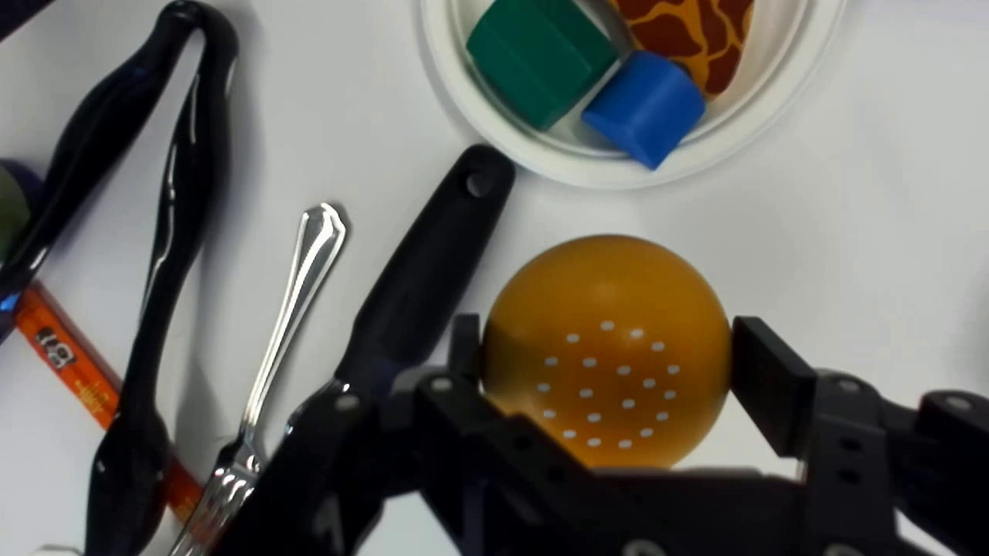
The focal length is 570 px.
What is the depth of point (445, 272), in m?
0.22
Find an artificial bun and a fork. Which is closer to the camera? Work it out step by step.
Artificial bun: at (606, 300), depth ≈ 15.2 cm
Fork: at (297, 289), depth ≈ 26.1 cm
Comparison: 15.2 < 26.1
Answer: artificial bun
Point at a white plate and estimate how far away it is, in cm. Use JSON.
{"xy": [617, 176], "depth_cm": 21.5}
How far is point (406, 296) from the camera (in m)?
0.22
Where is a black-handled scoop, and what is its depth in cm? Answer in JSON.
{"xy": [432, 262], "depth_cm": 21.9}
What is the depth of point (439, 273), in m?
0.22
